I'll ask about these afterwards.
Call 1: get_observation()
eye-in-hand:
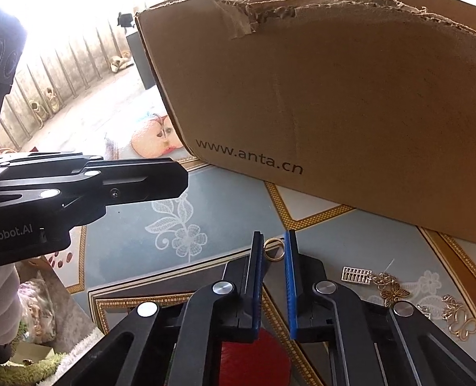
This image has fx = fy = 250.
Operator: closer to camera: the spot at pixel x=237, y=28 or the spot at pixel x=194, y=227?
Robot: The spot at pixel x=237, y=28, I think.
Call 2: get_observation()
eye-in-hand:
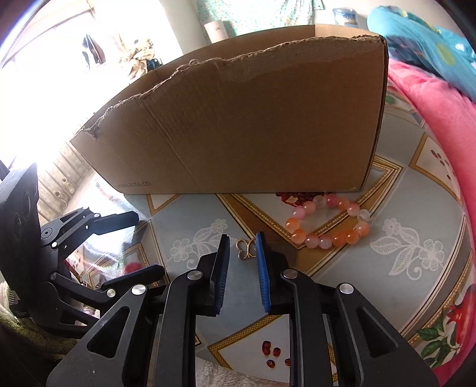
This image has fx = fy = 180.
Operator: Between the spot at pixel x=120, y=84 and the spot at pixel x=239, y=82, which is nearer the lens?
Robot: The spot at pixel x=239, y=82 is closer.
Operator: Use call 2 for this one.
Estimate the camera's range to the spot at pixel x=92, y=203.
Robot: It's 248 millimeters away.
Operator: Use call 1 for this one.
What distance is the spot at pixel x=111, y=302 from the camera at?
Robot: 127 millimeters, roughly.
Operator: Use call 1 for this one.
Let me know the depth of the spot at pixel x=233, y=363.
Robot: That's 96 millimeters.
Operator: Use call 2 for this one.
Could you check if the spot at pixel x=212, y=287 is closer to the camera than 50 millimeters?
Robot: No
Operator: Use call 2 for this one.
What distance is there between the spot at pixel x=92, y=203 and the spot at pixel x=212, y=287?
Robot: I get 314 millimeters.
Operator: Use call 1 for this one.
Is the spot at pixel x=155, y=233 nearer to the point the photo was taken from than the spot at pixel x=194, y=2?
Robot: No
